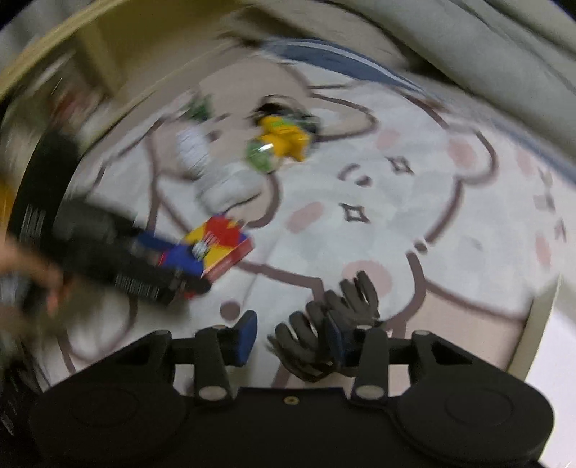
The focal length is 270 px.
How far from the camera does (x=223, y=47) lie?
1.814 feet

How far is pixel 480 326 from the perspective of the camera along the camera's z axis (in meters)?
0.201

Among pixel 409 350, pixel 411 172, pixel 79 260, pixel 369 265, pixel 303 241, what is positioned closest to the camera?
pixel 409 350

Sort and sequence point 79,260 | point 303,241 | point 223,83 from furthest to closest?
point 223,83 → point 303,241 → point 79,260

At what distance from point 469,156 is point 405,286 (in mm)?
211

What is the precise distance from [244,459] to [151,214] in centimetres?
32.8

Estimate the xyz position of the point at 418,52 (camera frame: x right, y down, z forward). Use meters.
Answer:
(0.260, -0.415, 0.401)

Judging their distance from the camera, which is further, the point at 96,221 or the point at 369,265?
the point at 369,265

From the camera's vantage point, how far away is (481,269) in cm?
22.7

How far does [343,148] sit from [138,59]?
774 mm

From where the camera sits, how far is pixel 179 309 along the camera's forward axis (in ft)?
0.813

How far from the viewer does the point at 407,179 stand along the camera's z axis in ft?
0.972

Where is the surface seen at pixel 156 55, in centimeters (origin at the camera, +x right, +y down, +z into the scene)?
(-45.2, -63.7, 61.7)

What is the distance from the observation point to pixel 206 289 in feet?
0.745

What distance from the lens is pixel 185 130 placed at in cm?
32.1

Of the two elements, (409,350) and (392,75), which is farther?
(392,75)

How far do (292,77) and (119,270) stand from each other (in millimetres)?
443

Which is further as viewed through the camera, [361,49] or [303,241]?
[361,49]

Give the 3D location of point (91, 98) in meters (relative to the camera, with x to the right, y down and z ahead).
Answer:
(-0.522, -0.392, 0.456)

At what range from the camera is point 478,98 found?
0.391 meters

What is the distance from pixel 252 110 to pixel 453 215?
340 millimetres

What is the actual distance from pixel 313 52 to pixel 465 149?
1.175ft

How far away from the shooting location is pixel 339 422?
4.8 cm
